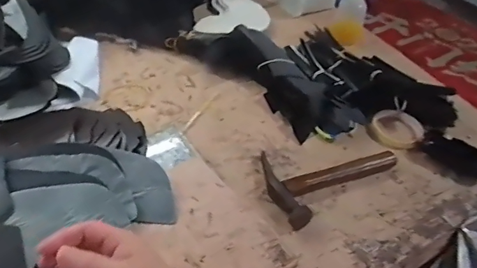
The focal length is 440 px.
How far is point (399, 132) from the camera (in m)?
0.762
